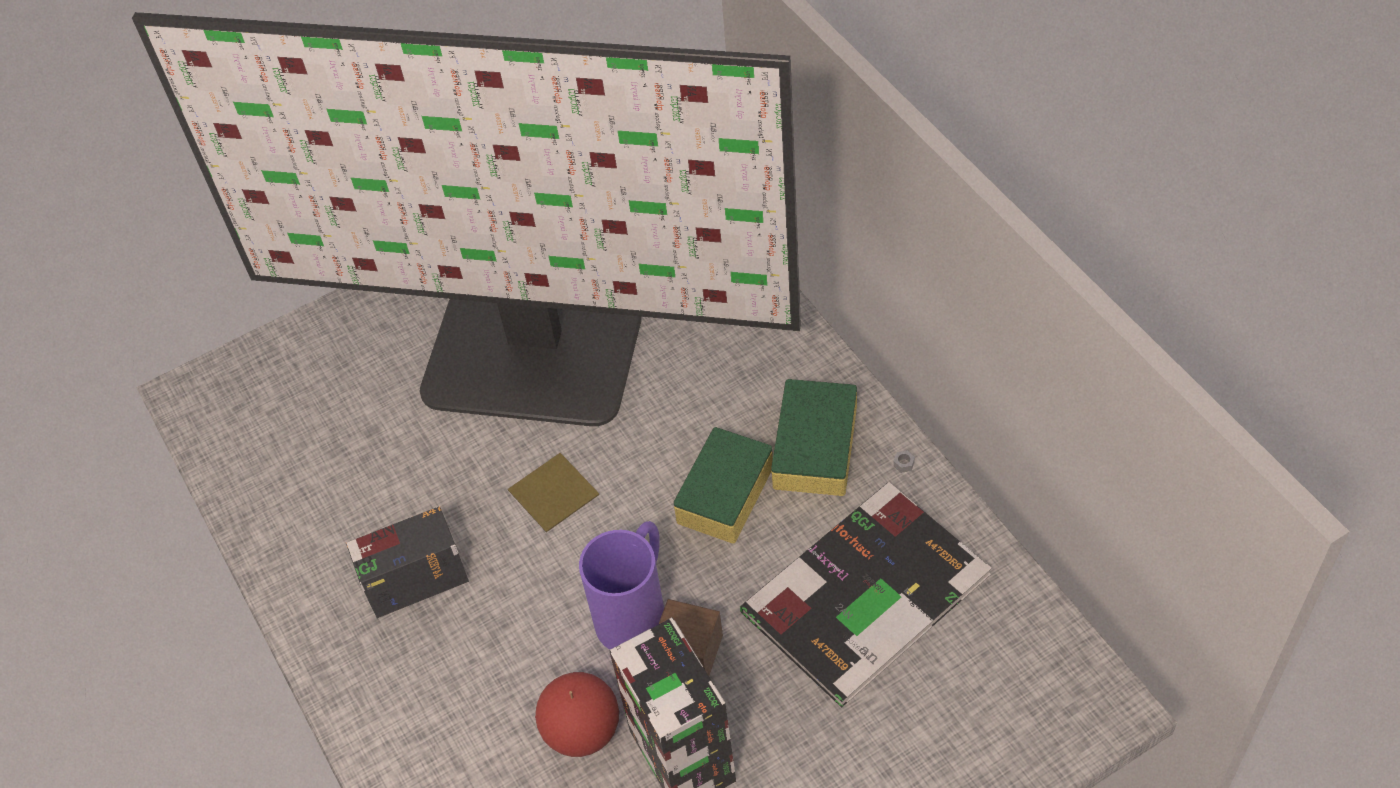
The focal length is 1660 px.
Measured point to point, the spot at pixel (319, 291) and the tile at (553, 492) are 148 cm apart.
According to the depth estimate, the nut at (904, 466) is 168 cm from the camera.
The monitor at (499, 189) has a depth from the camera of 159 cm.
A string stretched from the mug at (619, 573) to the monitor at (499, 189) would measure 39 cm.
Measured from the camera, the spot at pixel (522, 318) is 177 cm away.
